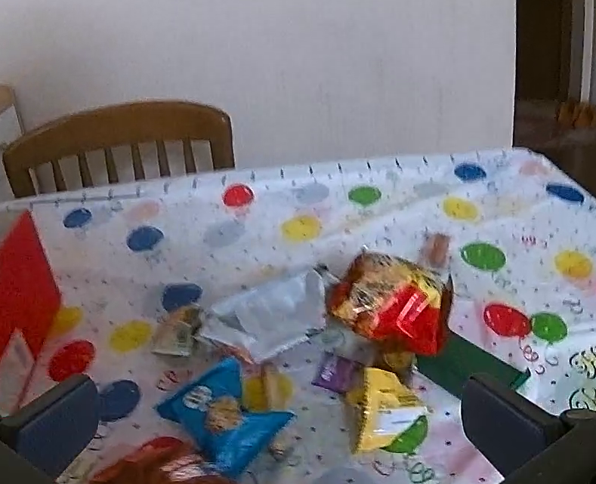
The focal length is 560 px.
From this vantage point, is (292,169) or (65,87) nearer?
(292,169)

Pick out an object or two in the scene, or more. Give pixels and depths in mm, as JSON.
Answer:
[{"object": "silver pouch", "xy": [269, 312], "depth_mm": 433}, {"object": "empty red cardboard box", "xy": [1, 338], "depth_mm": 394}, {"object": "red-gold bag", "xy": [390, 300], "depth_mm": 401}, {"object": "yellow packet", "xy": [382, 410], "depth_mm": 343}, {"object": "blue cookie packet", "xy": [223, 414], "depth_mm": 348}]

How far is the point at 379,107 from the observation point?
1.371m

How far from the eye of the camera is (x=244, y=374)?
16.71 inches

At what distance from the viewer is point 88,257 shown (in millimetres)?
599

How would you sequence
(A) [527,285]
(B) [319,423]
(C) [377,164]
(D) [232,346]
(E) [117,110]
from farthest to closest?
(E) [117,110]
(C) [377,164]
(A) [527,285]
(D) [232,346]
(B) [319,423]

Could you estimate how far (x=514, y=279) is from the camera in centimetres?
49.6

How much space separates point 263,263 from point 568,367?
0.991 ft

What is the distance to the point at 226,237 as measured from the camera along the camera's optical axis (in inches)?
23.89

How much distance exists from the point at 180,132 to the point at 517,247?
651 millimetres

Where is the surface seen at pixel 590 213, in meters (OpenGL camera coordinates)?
(0.332, 0.033, -0.582)

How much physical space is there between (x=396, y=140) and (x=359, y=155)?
4.05 inches

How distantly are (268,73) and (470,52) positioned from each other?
1.666 feet

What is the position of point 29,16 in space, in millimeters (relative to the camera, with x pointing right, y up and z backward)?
(-641, 544, -1176)

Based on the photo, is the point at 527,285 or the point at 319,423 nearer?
the point at 319,423

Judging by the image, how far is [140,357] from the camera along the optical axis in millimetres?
451

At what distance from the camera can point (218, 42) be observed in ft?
4.135

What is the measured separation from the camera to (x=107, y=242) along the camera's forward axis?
2.041 ft
